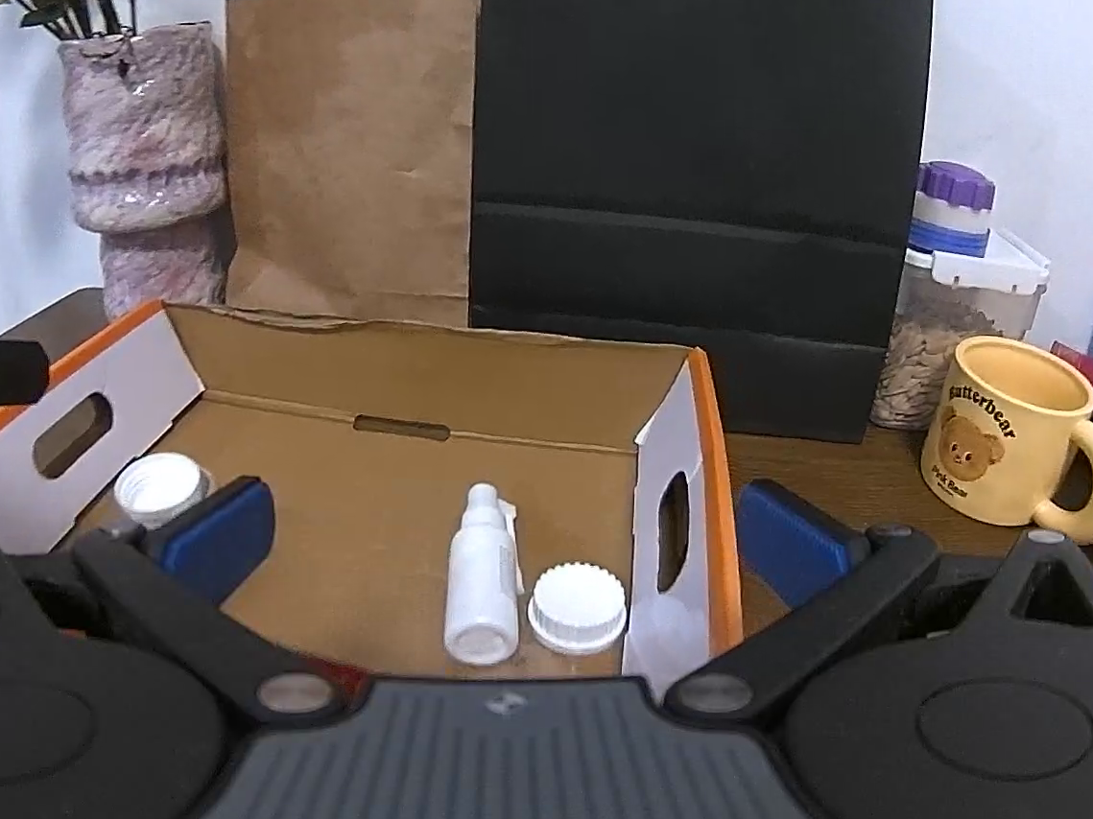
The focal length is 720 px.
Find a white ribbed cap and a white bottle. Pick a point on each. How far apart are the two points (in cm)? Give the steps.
White ribbed cap: pixel (579, 598), depth ≈ 27.7 cm
White bottle: pixel (483, 555), depth ≈ 28.2 cm
Gap across the image ≈ 4.3 cm
Depth gap = 28.2 − 27.7 = 0.5 cm
Distance = √(gap across the image² + depth gap²) = √(4.3² + 0.5²) = 4.3 cm
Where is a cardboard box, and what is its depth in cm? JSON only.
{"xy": [370, 430], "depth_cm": 41.5}
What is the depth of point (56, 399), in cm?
31.8
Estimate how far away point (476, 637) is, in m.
0.253
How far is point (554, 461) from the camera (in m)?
0.392
